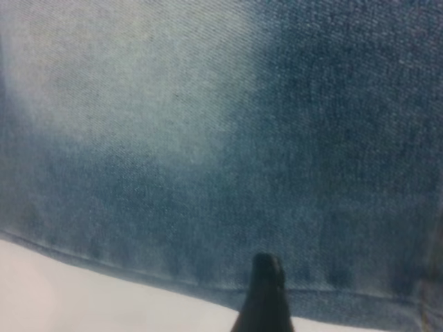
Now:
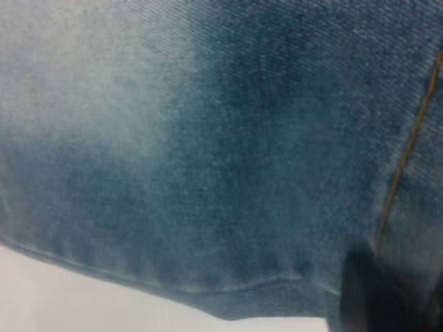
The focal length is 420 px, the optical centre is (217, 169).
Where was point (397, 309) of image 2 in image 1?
on the gripper
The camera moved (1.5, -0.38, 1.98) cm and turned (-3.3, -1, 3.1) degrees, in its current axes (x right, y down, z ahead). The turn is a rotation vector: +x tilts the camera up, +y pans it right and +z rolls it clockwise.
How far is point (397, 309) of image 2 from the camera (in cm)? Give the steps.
In image 1: it moves with the camera, so can't triangulate
Estimated depth ~ 9.3 cm
